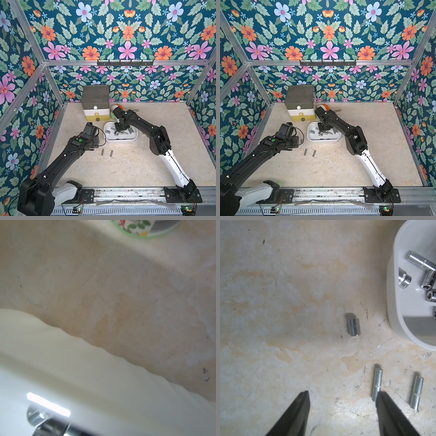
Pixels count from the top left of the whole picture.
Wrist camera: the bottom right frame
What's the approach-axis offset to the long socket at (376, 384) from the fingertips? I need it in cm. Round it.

8 centimetres

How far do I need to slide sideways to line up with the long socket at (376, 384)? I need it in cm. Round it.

right: 5 centimetres

